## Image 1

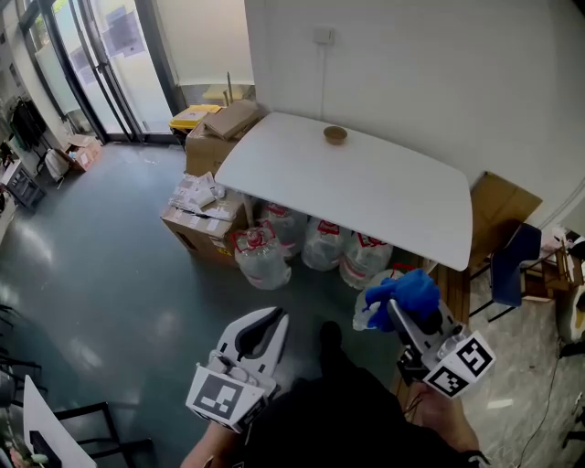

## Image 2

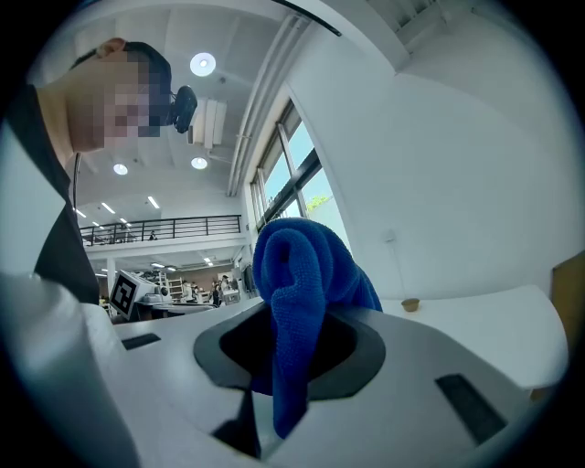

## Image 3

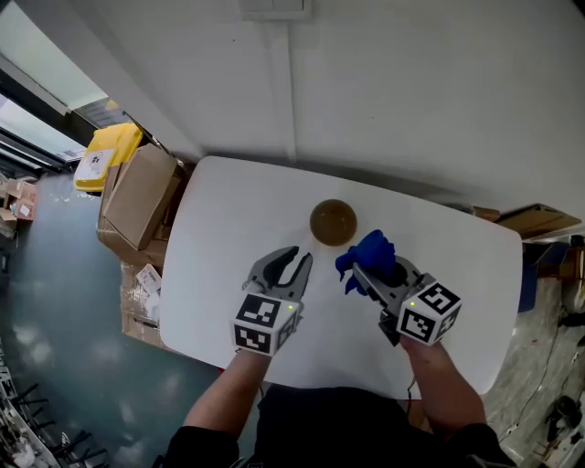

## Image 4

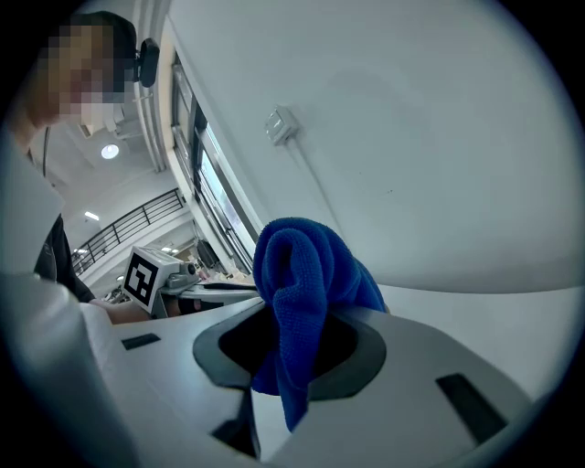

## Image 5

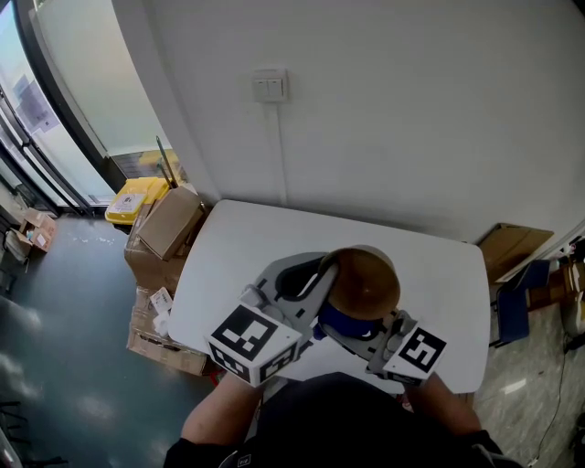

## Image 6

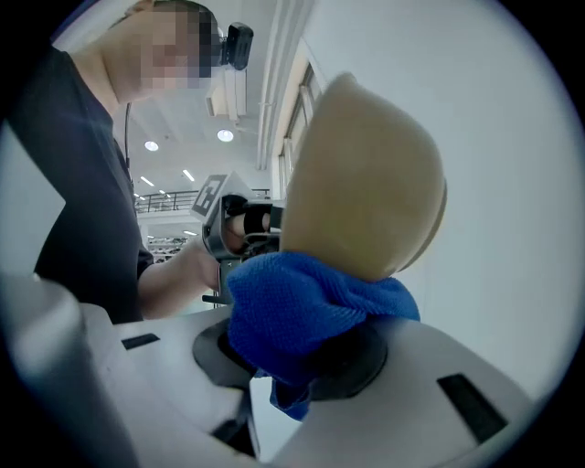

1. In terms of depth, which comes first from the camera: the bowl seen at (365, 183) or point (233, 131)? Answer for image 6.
bowl seen at (365, 183)
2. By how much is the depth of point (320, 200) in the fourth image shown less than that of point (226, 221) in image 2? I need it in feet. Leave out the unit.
14.5
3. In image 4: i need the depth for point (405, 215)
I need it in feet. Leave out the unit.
0.8
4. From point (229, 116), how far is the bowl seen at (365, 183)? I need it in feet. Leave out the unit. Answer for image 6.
16.3
